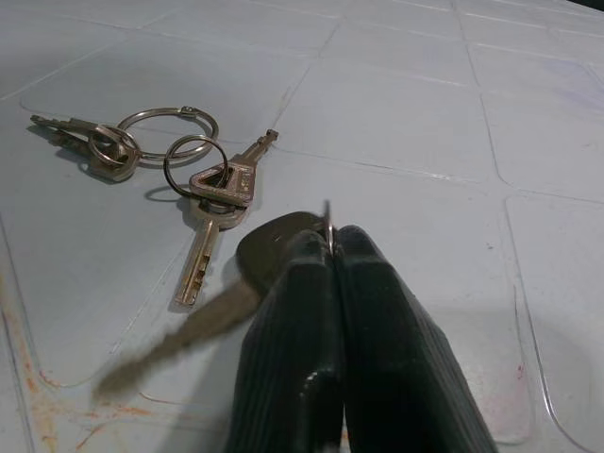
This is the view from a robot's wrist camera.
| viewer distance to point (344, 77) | 22 centimetres |
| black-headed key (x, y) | (274, 243) |
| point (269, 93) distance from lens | 19 centimetres |
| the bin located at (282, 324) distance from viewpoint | not in this picture |
